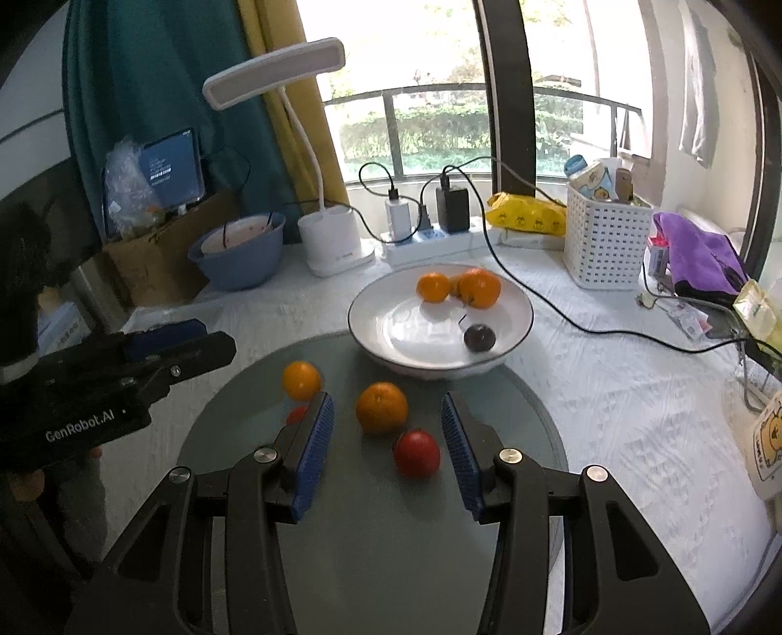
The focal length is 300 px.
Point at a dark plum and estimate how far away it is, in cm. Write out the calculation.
Pixel: (478, 337)
Edges: (468, 327), (490, 349)
Size in pixels = √((490 - 468)² + (349 - 327)²) = 31 px
Actual size ≈ 2.6 cm
Depth = focal length × actual size / size in pixels = 300 × 2.6 / 31 = 25.2 cm
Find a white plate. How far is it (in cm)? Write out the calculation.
Pixel: (370, 322)
Edges: (347, 321), (532, 321)
Size in pixels = 532 - 347 = 185 px
Actual size ≈ 17.1 cm
Depth = focal length × actual size / size in pixels = 300 × 17.1 / 185 = 27.7 cm
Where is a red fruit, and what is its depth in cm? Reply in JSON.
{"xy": [416, 454], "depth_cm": 17.4}
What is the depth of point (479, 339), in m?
0.241
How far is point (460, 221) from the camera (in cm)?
41.9
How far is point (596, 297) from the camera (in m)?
0.300
